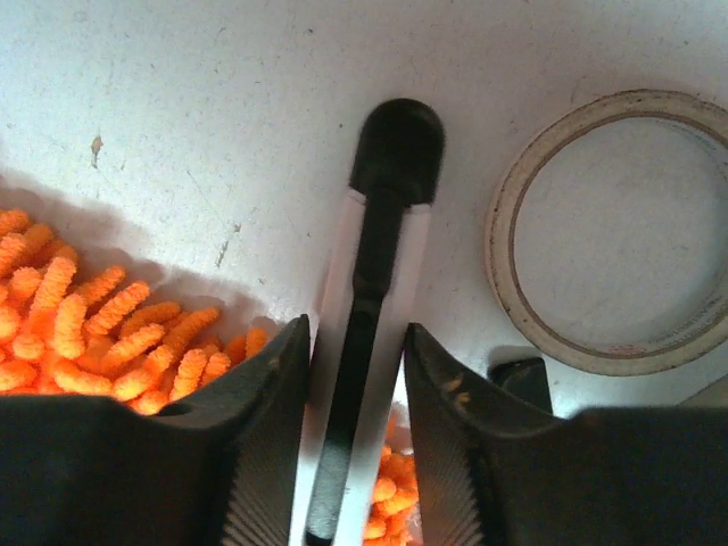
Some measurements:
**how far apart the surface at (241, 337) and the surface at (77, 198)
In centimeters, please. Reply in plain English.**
Best guess: 7.7 cm.

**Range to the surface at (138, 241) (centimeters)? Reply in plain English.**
It's roughly 16.3 cm from the lens.

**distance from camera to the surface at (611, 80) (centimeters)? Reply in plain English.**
About 14.3 cm from the camera.

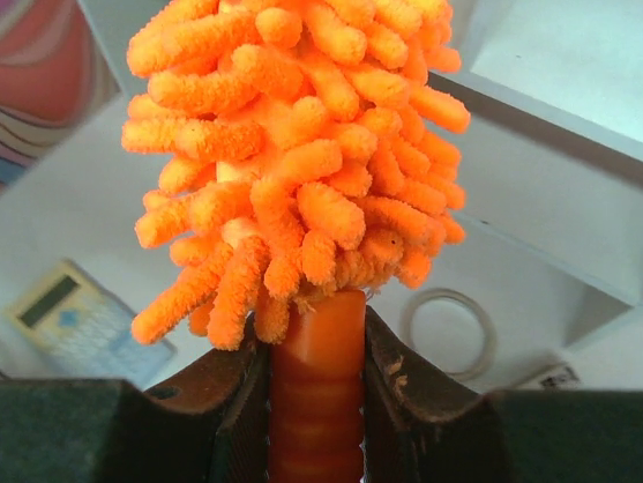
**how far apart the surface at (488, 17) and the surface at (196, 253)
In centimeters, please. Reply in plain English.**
Best guess: 22.1 cm.

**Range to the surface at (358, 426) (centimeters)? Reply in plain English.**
It's roughly 10.3 cm from the lens.

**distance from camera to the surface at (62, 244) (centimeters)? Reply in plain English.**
About 49.9 cm from the camera.

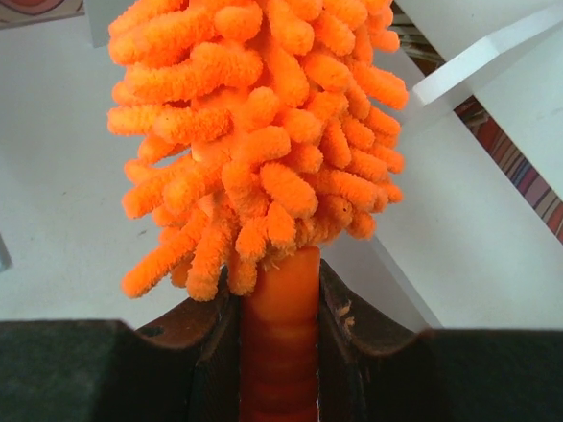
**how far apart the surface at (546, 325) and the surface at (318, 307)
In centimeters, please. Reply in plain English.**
Best guess: 23.9 cm.

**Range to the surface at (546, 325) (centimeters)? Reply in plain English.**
It's roughly 26.0 cm from the lens.

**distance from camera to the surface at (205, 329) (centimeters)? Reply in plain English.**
About 7.6 cm from the camera.

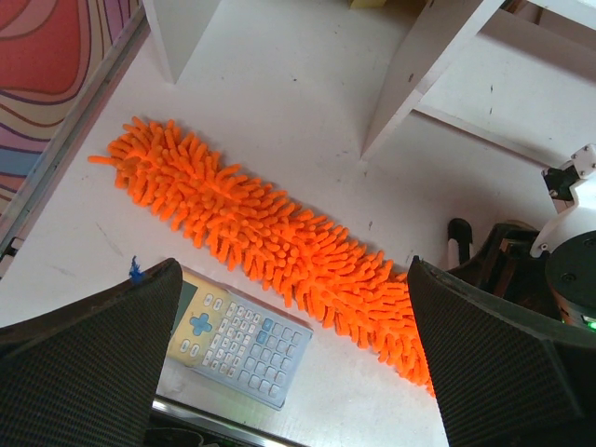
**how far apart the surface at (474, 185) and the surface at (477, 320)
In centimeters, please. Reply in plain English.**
Best guess: 40.9 cm.

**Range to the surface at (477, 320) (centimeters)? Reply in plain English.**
It's roughly 9.2 cm from the lens.

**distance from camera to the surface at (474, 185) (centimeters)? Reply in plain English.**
About 45.5 cm from the camera.

